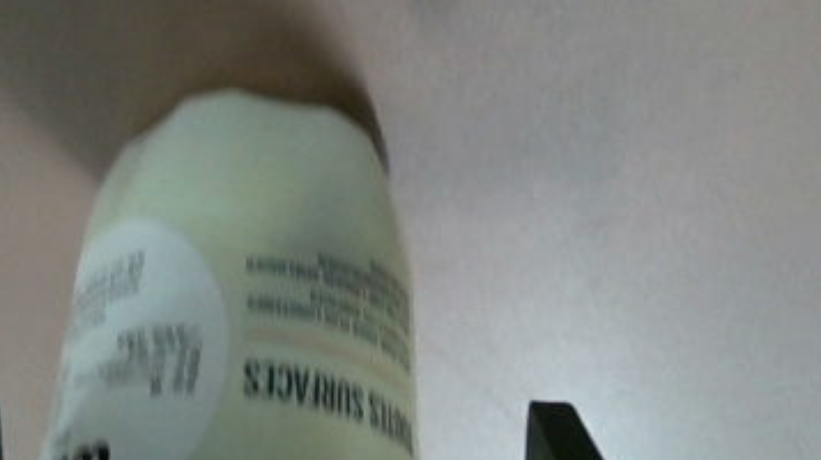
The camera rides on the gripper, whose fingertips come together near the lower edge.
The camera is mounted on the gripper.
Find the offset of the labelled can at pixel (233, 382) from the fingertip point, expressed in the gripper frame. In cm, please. left 0.4, then up 2.1, then back 1.9
